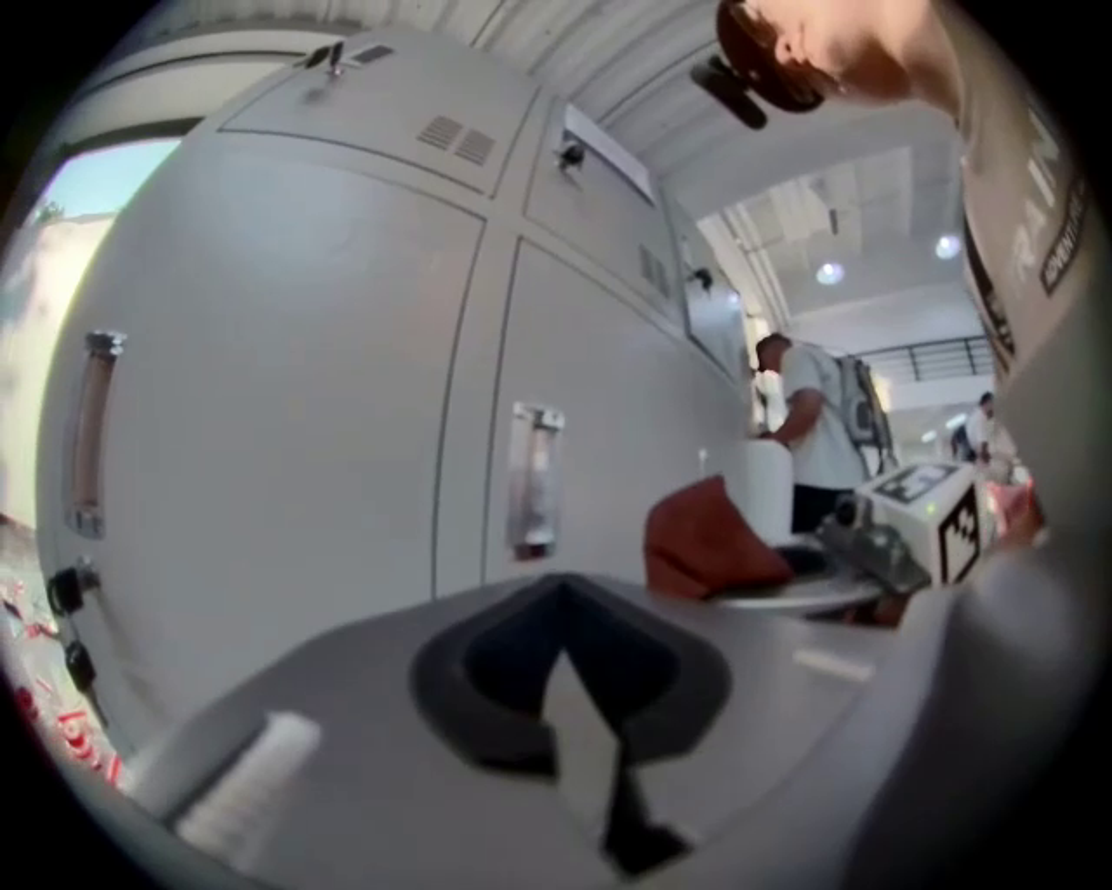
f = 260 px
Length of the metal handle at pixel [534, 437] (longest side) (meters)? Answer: 0.110 meters
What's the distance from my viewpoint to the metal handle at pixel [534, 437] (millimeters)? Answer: 184 millimeters
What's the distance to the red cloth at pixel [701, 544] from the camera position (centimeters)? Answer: 10.9 centimeters
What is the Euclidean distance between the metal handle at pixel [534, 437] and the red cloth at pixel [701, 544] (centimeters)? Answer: 12.4 centimeters
